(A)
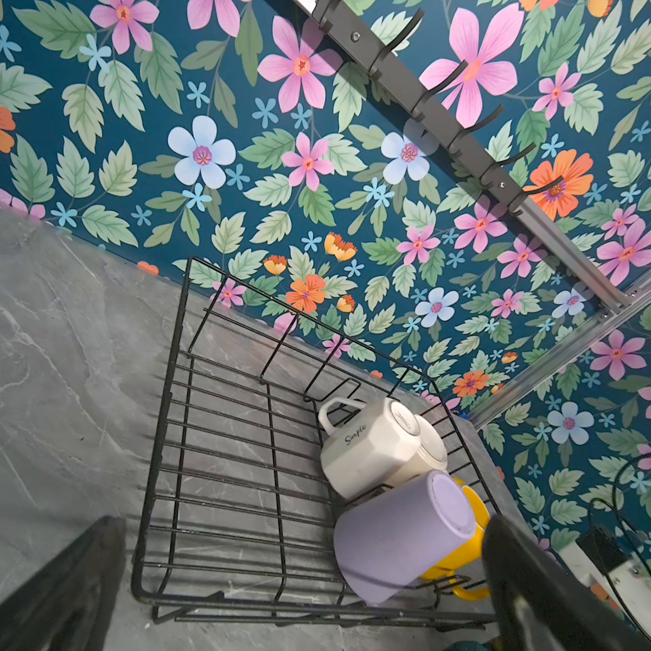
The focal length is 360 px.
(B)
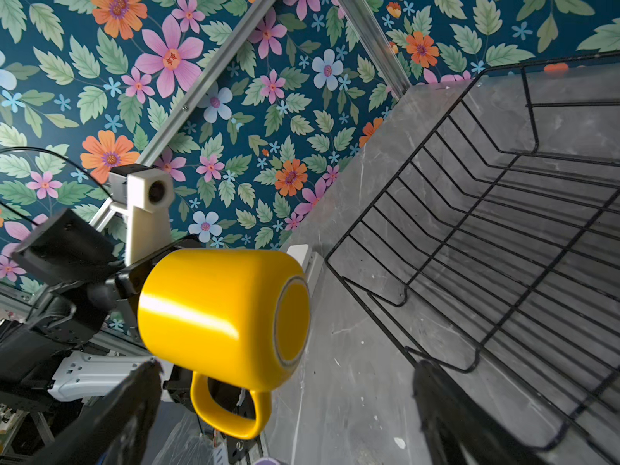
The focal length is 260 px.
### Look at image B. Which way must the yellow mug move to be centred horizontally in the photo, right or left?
right

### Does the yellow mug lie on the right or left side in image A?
right

